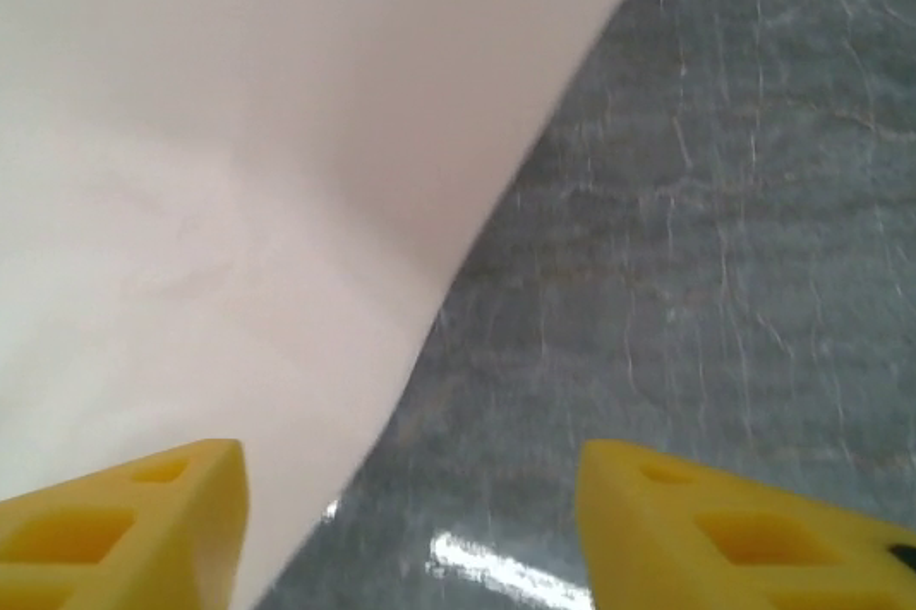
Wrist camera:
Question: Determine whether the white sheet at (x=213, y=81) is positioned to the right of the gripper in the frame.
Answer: no

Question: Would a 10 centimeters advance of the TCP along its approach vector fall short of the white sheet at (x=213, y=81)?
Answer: no

